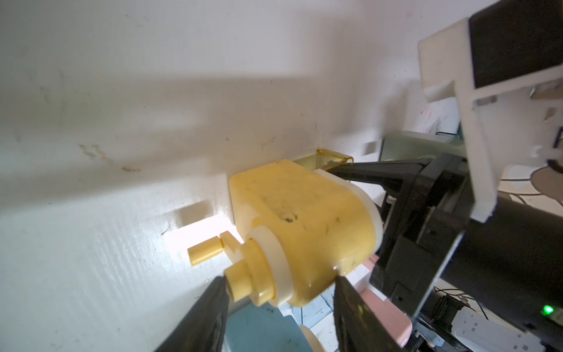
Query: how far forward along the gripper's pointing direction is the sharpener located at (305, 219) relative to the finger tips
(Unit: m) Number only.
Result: 0.011
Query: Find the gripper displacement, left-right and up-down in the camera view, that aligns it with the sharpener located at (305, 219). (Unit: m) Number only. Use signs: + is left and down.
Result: (-0.011, -0.029)
